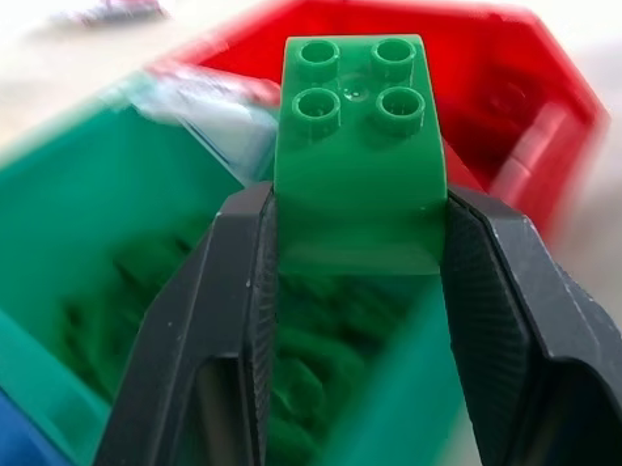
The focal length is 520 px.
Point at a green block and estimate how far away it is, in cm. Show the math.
Pixel: (362, 182)
Endpoints: (276, 155), (441, 155)
Apparent span = 441 - 276 = 165 px
Real span ≈ 3.1 cm
Distance from the camera = focal length · real span / apparent span = 520 · 3.1 / 165 = 9.8 cm
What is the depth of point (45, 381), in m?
0.111
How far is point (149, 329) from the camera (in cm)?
6.3
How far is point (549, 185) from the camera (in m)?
0.197
